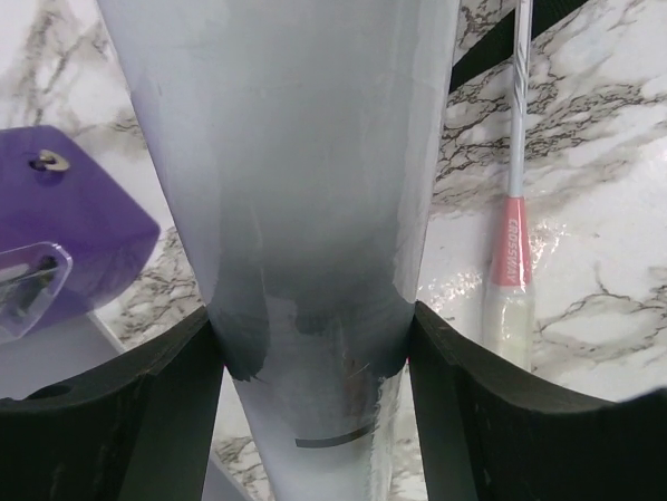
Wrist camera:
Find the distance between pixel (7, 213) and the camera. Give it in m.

0.225m.

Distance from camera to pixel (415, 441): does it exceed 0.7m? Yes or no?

No.

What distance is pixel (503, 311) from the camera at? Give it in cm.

22.9cm.

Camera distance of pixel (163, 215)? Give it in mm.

288mm.

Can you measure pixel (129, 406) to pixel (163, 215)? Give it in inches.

9.1in.

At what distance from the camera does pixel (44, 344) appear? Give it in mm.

325mm.

